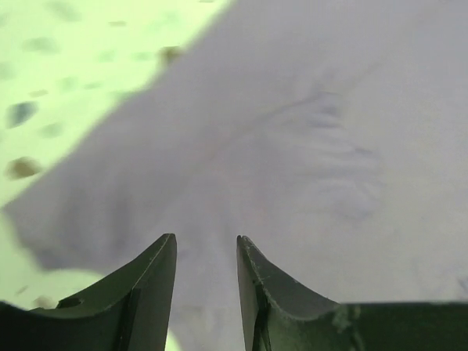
the cloth near x=305, y=132 distance from viewpoint - 9.7 inches
TCP lateral offset to the cloth near x=305, y=132 - 3.0 inches to the right
